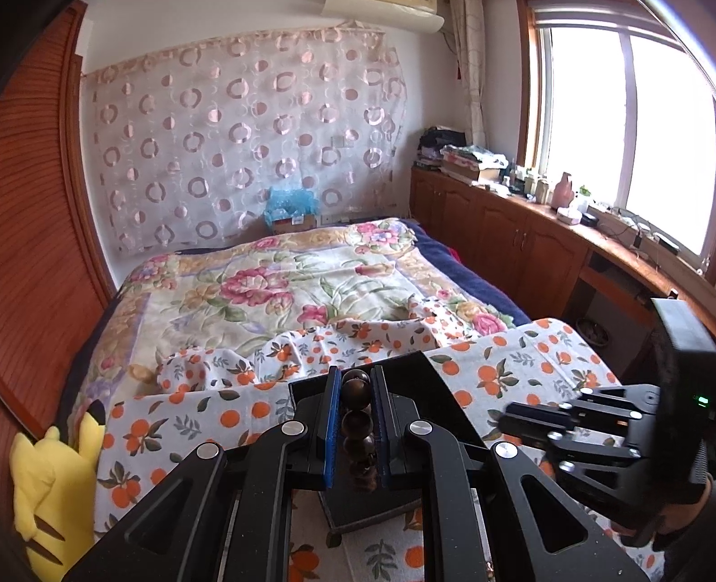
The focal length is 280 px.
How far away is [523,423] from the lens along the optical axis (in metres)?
0.150

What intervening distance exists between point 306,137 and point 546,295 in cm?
178.6

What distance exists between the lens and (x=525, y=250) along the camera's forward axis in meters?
1.279

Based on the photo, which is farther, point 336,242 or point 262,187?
point 262,187

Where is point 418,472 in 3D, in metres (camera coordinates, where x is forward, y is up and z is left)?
(0.058, -0.045, -0.015)

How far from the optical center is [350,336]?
2.425 feet

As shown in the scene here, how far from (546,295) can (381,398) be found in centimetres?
146.6

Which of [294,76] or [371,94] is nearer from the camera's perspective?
[294,76]

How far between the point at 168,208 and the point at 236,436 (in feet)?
6.294

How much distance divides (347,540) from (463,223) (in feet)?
5.961

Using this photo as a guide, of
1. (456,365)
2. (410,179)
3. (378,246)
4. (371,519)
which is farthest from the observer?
(410,179)

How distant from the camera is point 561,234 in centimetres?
104.1

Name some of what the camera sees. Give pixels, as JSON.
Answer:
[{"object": "window", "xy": [628, 125]}]

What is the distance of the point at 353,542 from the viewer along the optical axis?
15.1cm

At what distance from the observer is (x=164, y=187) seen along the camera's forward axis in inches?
57.27

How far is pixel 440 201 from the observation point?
73.93 inches

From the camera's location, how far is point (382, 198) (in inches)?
82.67

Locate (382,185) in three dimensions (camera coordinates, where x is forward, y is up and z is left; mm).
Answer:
(2042, 820, -190)
